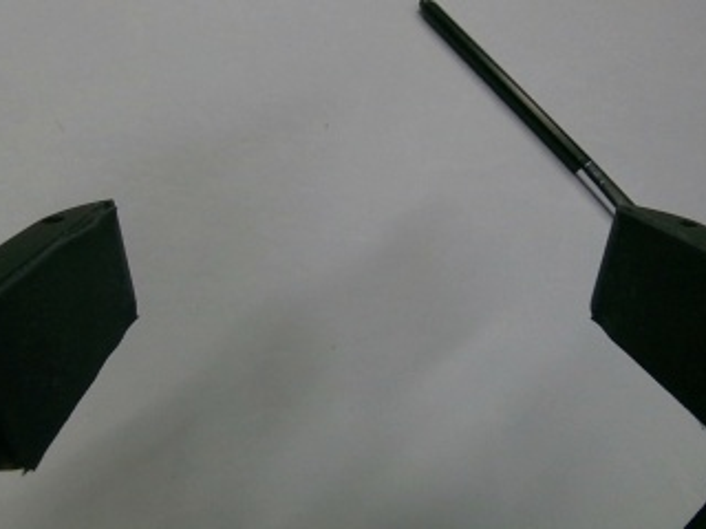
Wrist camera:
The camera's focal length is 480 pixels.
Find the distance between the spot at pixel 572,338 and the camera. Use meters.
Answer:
0.16 m.
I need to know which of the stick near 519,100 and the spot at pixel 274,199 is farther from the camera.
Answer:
The stick near 519,100.
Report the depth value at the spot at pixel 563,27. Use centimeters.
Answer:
23 cm.
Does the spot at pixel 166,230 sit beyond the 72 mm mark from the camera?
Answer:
Yes.
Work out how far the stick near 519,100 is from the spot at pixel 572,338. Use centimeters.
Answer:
10 cm.
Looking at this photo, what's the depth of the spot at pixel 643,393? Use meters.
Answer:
0.16 m.
